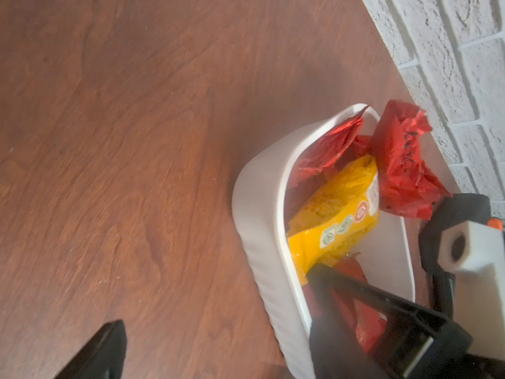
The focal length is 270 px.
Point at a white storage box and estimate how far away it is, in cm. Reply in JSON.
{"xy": [288, 304], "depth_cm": 20.6}
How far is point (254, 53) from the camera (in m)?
0.243
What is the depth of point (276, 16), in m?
0.261
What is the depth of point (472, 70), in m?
0.399
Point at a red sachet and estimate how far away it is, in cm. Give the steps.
Location: (411, 186)
Opposite edges: (387, 103), (420, 218)
Size in pixels = sqrt((420 - 387)**2 + (218 - 103)**2) = 120 px
Physical size ~ 10.1 cm
Depth = focal length * physical size / size in pixels = 270 * 10.1 / 120 = 22.7 cm
